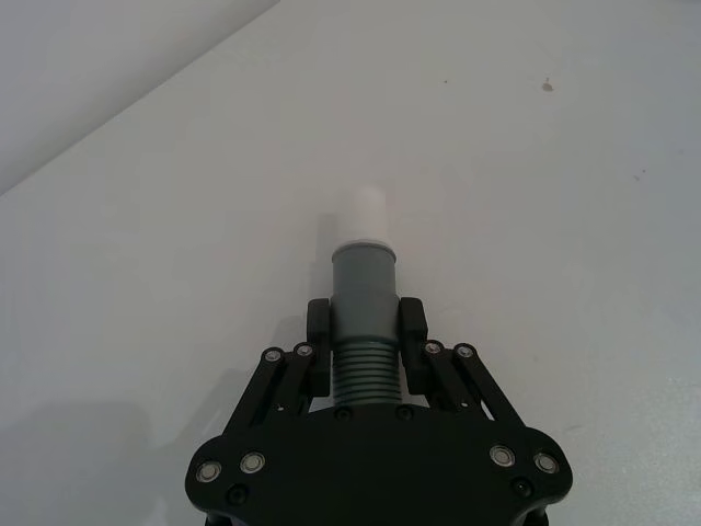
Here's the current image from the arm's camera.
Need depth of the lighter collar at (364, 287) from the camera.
About 15.3 centimeters.
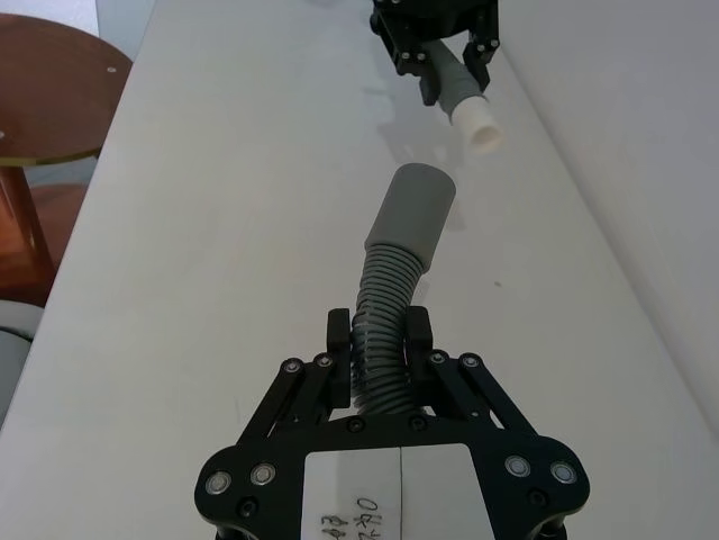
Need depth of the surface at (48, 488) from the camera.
About 24.2 centimeters.
